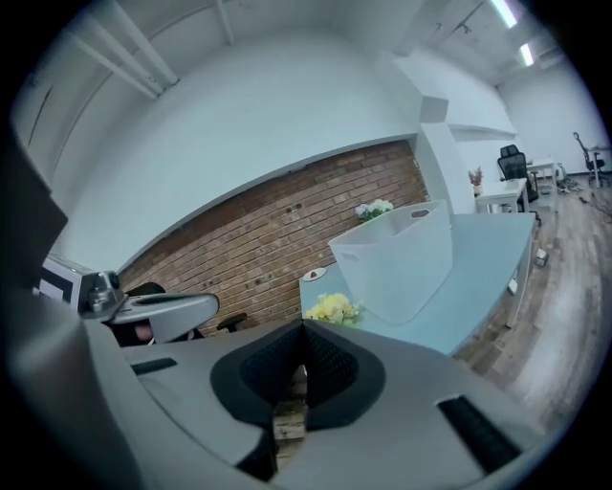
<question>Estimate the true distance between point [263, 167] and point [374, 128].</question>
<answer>approx. 0.765 m</answer>
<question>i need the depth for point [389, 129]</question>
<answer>approx. 0.753 m</answer>
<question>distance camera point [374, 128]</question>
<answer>approx. 0.746 m</answer>
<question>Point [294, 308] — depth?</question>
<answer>approx. 0.961 m</answer>
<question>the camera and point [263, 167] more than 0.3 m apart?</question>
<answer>yes</answer>
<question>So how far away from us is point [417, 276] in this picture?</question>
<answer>approx. 0.284 m</answer>
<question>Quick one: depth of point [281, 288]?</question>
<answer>approx. 0.942 m</answer>
